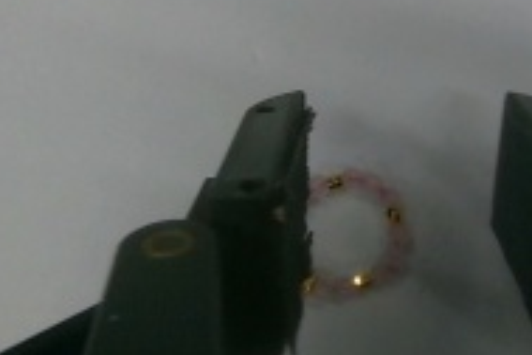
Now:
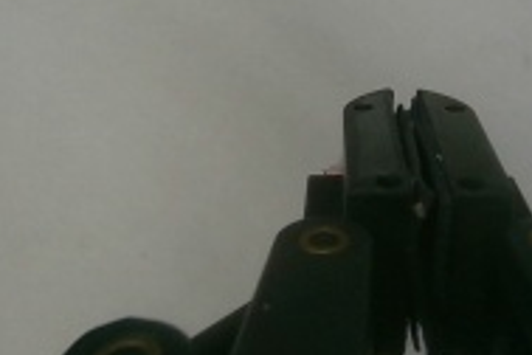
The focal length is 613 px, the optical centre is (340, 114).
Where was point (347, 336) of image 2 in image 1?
on the gripper
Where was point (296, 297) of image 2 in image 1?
on the gripper
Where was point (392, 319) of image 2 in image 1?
on the gripper
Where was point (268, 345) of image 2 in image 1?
on the gripper
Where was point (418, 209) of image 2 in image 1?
on the gripper
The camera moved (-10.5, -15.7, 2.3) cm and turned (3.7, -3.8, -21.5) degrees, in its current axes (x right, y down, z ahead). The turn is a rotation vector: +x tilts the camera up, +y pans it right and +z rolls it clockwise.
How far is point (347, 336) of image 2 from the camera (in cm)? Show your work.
Same point in image 1: it moves with the camera, so can't triangulate
Depth by eye ≈ 6.0 cm
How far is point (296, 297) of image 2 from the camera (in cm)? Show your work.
Same point in image 1: it moves with the camera, so can't triangulate
Depth by eye ≈ 6.5 cm
